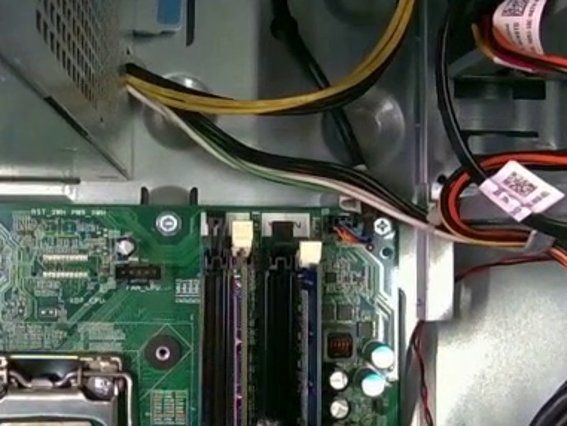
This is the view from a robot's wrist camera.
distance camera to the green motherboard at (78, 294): 19.1 centimeters
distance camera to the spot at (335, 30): 22.0 centimeters
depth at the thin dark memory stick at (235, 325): 19.3 centimeters
